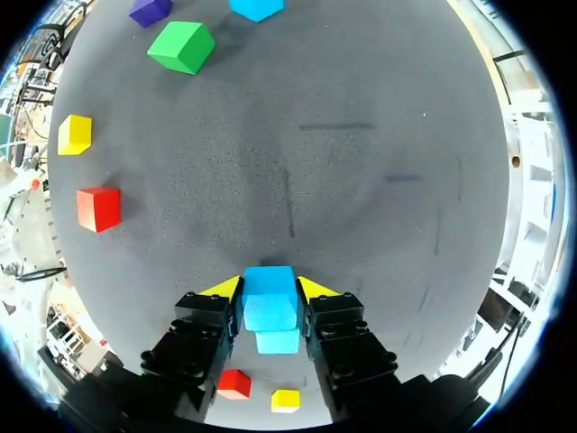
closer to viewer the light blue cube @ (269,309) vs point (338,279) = light blue cube @ (269,309)
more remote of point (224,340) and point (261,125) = point (261,125)
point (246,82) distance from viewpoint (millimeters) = 101
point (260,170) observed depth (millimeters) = 112
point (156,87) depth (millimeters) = 100
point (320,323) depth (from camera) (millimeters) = 65
